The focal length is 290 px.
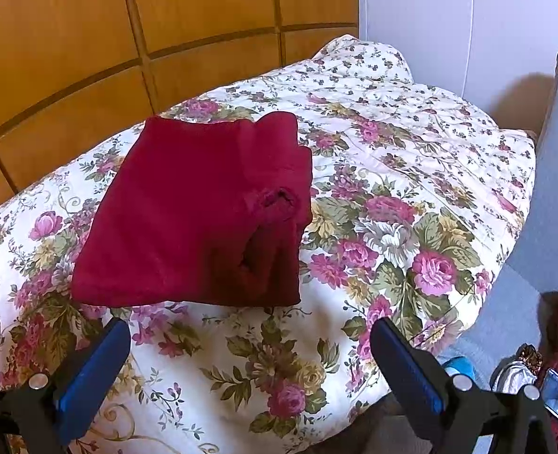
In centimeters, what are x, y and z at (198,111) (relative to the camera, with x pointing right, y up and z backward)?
(-16.4, 24.6, -56.5)

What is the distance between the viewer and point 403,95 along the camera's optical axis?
2.114 feet

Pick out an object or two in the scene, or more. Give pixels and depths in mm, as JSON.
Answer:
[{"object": "dark red garment", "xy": [201, 217], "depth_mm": 237}, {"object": "floral quilt", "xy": [390, 187], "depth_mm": 370}]

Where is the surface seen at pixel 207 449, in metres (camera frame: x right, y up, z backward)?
(-0.055, -0.186, -0.187)

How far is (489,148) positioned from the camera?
46.2 centimetres

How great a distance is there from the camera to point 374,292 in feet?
0.877

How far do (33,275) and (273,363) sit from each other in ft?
1.044

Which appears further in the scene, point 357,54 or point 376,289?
point 357,54

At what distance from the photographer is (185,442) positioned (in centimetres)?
18.1

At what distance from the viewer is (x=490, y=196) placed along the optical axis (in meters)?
0.371

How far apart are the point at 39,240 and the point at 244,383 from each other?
0.356 m

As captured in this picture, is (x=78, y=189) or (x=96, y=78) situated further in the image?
(x=96, y=78)

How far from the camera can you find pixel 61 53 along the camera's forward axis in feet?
1.272

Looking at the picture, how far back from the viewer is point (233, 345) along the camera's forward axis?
0.228 meters

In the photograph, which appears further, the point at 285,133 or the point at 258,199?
the point at 285,133

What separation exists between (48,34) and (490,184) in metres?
0.863

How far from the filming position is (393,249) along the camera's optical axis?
297 millimetres

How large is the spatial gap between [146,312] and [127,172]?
16.2 centimetres
